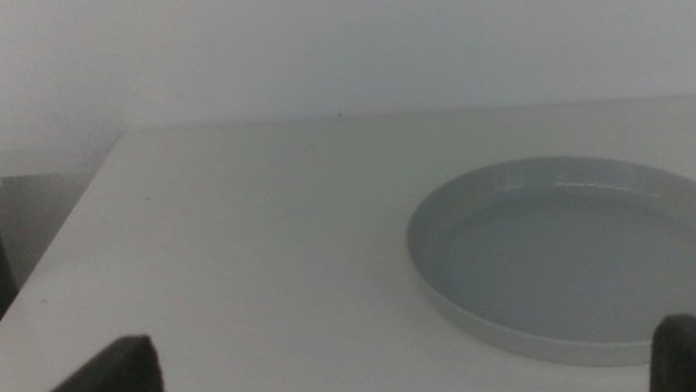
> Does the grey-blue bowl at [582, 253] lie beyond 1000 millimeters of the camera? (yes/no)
No.
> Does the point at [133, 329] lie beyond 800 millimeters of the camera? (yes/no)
No.
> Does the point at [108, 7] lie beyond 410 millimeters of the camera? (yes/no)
Yes.
